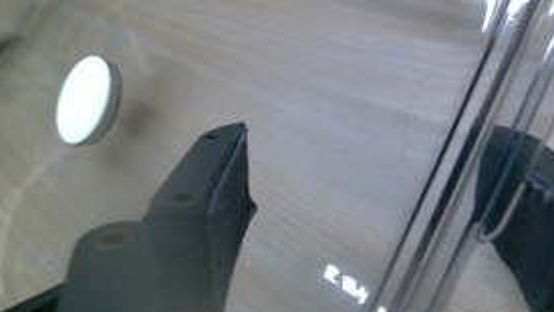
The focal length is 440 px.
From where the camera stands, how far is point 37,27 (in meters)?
0.285

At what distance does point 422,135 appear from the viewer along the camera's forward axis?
0.402 ft

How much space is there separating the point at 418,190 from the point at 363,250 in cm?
2.2

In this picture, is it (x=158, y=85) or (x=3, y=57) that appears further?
(x=3, y=57)

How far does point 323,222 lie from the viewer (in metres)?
0.131

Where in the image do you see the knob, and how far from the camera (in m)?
(87, 99), 0.180 m

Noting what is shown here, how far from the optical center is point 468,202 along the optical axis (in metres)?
0.110

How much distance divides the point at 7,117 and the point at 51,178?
73 mm

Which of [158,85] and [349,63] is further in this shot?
[158,85]

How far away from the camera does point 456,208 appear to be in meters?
0.111

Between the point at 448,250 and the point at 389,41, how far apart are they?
0.069 metres

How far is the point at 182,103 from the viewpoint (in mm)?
184

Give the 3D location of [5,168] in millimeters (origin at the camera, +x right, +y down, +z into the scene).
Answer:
(-140, 6, 243)

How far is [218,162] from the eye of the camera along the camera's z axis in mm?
89

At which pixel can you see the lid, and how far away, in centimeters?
(301, 39), 16.0 centimeters

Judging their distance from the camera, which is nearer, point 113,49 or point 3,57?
point 113,49

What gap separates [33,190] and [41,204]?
0.042ft

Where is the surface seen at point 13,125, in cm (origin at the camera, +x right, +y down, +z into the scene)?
(-14.4, -1.7, 25.5)

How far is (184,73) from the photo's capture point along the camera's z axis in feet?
0.621
